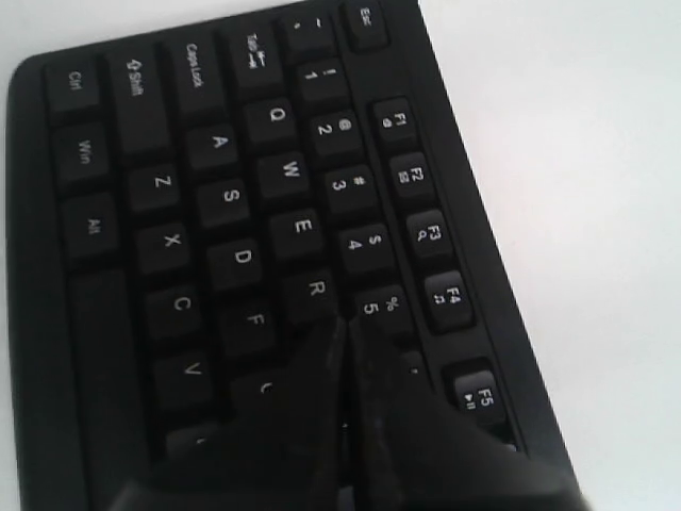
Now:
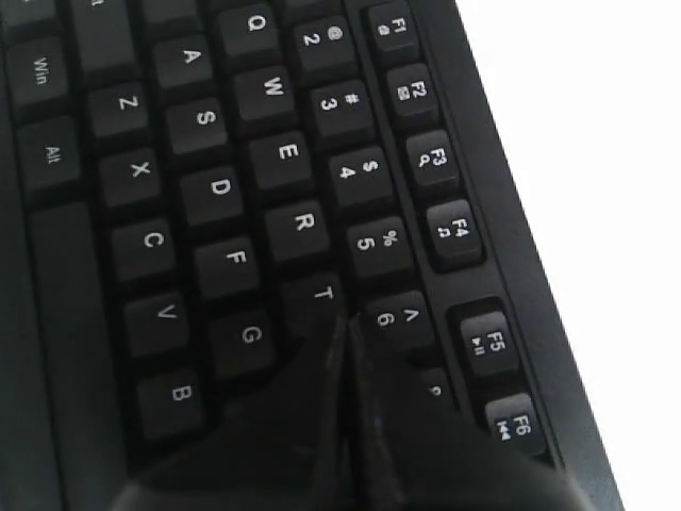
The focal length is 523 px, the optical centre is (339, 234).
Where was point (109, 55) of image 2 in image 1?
[146, 140]
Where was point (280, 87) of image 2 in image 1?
[297, 170]
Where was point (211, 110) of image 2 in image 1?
[236, 189]
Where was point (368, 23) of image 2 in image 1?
[373, 117]
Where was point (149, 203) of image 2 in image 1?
[180, 271]
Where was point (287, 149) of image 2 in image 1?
[302, 224]
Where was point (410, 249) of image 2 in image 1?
[409, 313]
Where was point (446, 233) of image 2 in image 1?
[441, 300]
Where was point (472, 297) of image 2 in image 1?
[465, 357]
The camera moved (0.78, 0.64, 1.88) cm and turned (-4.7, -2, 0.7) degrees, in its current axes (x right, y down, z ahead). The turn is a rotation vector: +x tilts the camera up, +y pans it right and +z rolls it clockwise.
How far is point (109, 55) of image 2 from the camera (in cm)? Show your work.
Match in image 1: (146, 140)
Lens distortion: small
Corrected for the turn = (146, 140) rotated by (4.7, 2, -0.7) degrees = (162, 99)
Shift in x = 162 − 109 = 53 px
Pixels from centre = 162 − 339 = -177 px
Depth = (focal length × move right − pixels from centre × move ahead) / shift = (523 × 0.78 − (-177) × 1.88) / 53 = (407.94 − (-332.76)) / 53 = 740.7 / 53 = 14.0 cm
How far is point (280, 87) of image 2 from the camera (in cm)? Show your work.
Match in image 1: (297, 170)
Lens distortion: small
Corrected for the turn = (297, 170) rotated by (4.7, 2, -0.7) degrees = (314, 127)
Shift in y = 127 − 87 = 40 px
Pixels from centre = 127 − 234 = -107 px
Depth = (focal length × move down − pixels from centre × move ahead) / shift = (523 × 0.64 − (-107) × 1.88) / 40 = (334.72 − (-201.16)) / 40 = 535.88 / 40 = 13.4 cm
